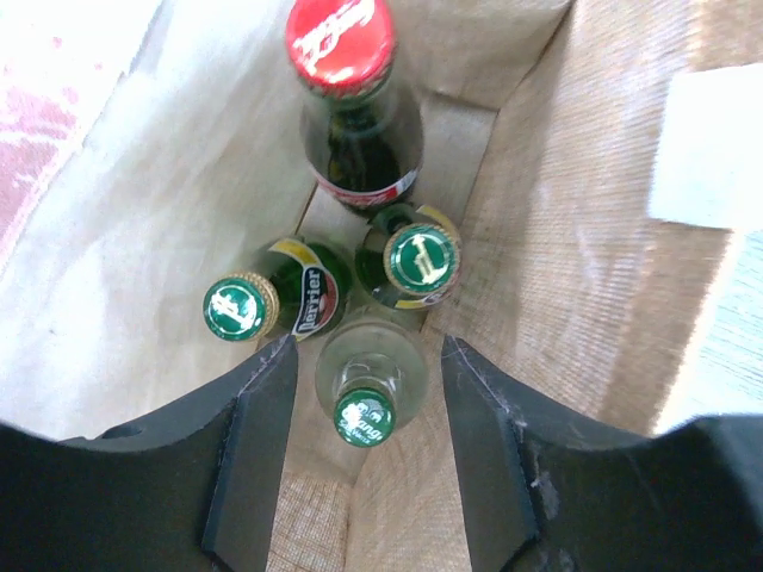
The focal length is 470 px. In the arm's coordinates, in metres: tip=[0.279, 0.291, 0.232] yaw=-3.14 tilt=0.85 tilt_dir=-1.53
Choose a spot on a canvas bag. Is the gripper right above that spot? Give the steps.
Canvas bag: pixel (572, 238)
Going straight down, the gripper lands at: (380, 318)
Error right in the image ≈ 0.076 m
Error up in the image ≈ 0.037 m
Image right, in the arm's axes = (cos(yaw), sin(yaw)) = (cos(-3.14), sin(-3.14)) = (-1.000, -0.002)
Image up, in the arm's axes = (-sin(yaw), cos(yaw)) = (0.002, -1.000)
Move = error right · image right + error up · image up = 0.076 · (-1.000, -0.002) + 0.037 · (0.002, -1.000) = (-0.076, -0.037) m
Target = tip + move = (0.279, 0.291) + (-0.076, -0.037) = (0.203, 0.254) m
Length of the move = √((-0.076)² + (-0.037)²) = 0.085 m
Lined up (within 0.02 m)? 0.085 ≥ 0.02, so no
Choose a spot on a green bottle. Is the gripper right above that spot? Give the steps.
Green bottle: pixel (312, 298)
Going straight down, the gripper lands at: (380, 318)
Error right in the image ≈ -0.033 m
Error up in the image ≈ 0.012 m
Image right, in the arm's axes = (cos(yaw), sin(yaw)) = (cos(-3.14), sin(-3.14)) = (-1.000, -0.002)
Image up, in the arm's axes = (-sin(yaw), cos(yaw)) = (0.002, -1.000)
Move = error right · image right + error up · image up = -0.033 · (-1.000, -0.002) + 0.012 · (0.002, -1.000) = (0.033, -0.012) m
Target = tip + move = (0.279, 0.291) + (0.033, -0.012) = (0.312, 0.279) m
Length of the move = √(0.033² + (-0.012)²) = 0.035 m
Lined up (within 0.02 m)? 0.035 ≥ 0.02, so no
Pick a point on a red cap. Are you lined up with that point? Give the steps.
Red cap: pixel (341, 42)
Going straight down, the gripper lands at: (380, 318)
Error right in the image ≈ -0.004 m
Error up in the image ≈ 0.078 m
Image right, in the arm's axes = (cos(yaw), sin(yaw)) = (cos(-3.14), sin(-3.14)) = (-1.000, -0.002)
Image up, in the arm's axes = (-sin(yaw), cos(yaw)) = (0.002, -1.000)
Move = error right · image right + error up · image up = -0.004 · (-1.000, -0.002) + 0.078 · (0.002, -1.000) = (0.004, -0.078) m
Target = tip + move = (0.279, 0.291) + (0.004, -0.078) = (0.283, 0.213) m
Length of the move = √(0.004² + (-0.078)²) = 0.078 m
Lined up (within 0.02 m)? 0.078 ≥ 0.02, so no
